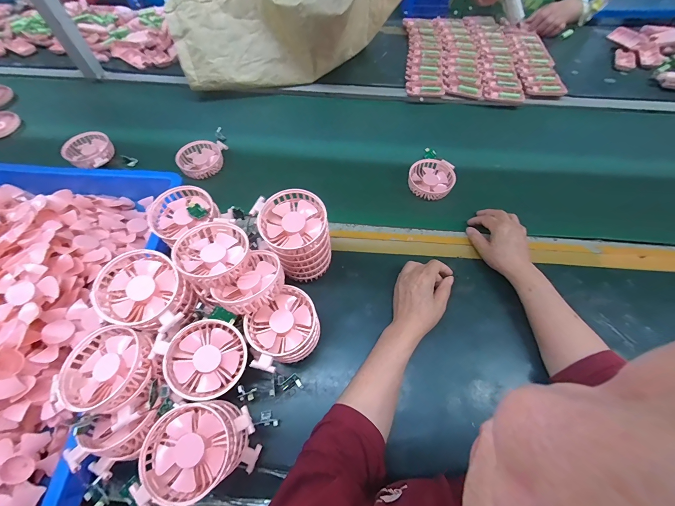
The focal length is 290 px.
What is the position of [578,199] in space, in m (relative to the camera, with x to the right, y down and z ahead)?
(0.522, -0.115, 0.638)

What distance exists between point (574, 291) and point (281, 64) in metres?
0.842

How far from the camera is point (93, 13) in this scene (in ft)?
2.803

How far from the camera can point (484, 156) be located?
26.21 inches

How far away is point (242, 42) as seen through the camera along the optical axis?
768mm

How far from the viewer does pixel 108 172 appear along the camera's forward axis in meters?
0.537

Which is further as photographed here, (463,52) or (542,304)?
(463,52)

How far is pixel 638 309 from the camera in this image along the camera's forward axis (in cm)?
47.0

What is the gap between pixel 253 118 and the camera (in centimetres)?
70.3

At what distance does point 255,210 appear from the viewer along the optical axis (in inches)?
15.97

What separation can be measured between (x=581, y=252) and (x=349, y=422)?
49.4 cm

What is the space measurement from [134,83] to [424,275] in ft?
2.992

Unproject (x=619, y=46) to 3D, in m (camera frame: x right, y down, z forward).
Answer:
(0.830, -0.607, 0.867)

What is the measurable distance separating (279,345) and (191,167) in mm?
456

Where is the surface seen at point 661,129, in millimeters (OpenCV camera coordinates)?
(801, -306, 727)

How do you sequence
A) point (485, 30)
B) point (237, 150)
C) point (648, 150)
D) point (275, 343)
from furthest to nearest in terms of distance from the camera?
point (485, 30), point (648, 150), point (237, 150), point (275, 343)

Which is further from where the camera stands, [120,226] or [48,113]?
[48,113]

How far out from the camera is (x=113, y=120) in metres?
0.726

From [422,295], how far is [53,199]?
60.1 centimetres

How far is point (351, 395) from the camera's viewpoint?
38.3cm

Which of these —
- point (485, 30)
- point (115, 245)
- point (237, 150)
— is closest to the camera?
point (115, 245)

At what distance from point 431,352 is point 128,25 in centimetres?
121.9
